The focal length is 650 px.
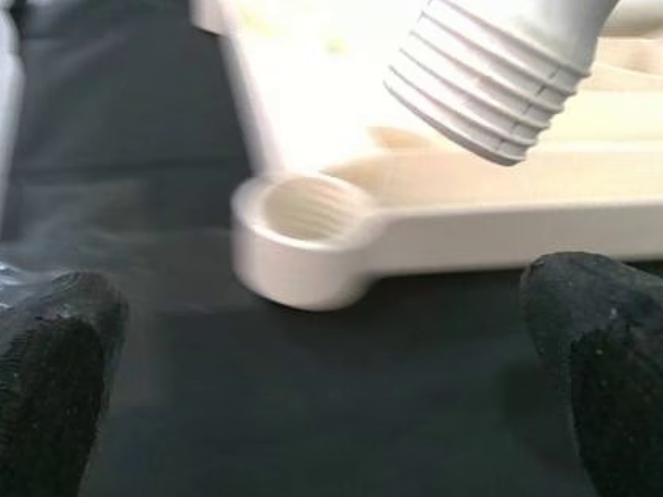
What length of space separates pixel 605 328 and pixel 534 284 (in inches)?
0.83

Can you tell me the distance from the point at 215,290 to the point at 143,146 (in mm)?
133

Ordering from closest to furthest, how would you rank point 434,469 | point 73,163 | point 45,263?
point 434,469 → point 45,263 → point 73,163

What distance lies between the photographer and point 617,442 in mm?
81

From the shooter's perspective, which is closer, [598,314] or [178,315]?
[598,314]

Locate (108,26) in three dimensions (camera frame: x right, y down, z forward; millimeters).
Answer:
(-176, -175, 496)

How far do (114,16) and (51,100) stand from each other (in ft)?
0.49

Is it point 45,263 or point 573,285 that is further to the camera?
point 45,263

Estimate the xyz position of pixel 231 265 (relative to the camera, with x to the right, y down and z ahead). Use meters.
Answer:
(-0.043, 0.008, 0.278)

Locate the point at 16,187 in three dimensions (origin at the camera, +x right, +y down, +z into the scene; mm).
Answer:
(-162, -31, 323)

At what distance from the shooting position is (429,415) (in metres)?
0.23

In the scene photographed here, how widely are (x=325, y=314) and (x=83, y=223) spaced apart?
0.13m

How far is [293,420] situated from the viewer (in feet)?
0.73

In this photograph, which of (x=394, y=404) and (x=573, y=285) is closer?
(x=573, y=285)

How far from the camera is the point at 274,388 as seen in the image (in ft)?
0.76

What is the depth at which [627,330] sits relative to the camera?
7.8 cm

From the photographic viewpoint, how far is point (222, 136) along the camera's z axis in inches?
14.63

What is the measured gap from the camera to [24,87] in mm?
409

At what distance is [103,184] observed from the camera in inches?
12.87

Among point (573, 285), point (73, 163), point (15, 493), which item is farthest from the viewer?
point (73, 163)

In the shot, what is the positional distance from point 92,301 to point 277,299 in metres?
0.17

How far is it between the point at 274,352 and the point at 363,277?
0.05 m

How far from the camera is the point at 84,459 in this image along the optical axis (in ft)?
0.27
